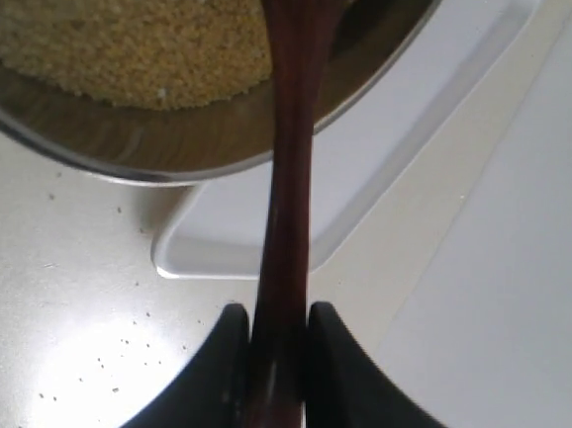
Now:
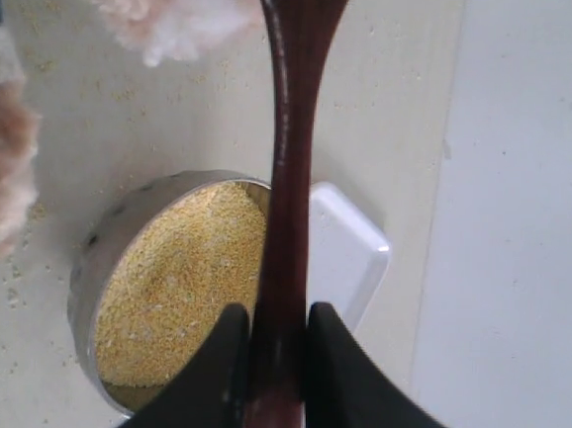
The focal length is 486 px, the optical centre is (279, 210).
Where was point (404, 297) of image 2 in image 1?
[510, 88]
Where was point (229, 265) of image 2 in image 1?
out of view
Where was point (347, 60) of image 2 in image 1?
out of view
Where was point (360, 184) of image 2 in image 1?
out of view
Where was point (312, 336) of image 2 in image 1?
on the gripper
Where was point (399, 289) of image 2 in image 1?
[511, 74]
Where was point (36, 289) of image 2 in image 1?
out of view
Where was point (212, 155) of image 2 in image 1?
out of view
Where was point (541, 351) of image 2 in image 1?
out of view
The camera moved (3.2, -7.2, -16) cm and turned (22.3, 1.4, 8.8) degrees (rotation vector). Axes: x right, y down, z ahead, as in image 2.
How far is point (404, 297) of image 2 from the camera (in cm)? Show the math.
Match in image 1: (510, 88)
Lens distortion: small
Without the rotation = (510, 88) rotated by (-22.3, -1.4, -8.8) degrees = (482, 248)
Shift in x = 482 - 404 = 78 px
Pixels from centre = 482 - 279 = 203 px
Depth = (focal length × move right - pixels from centre × move ahead) / shift = (486 × 3.2 - 203 × (-16)) / 78 = (1555.2 - (-3248)) / 78 = 4803.2 / 78 = 61.6 cm
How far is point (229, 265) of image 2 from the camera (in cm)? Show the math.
Match in image 1: out of view, so can't triangulate
Estimated depth ≈ 29.7 cm
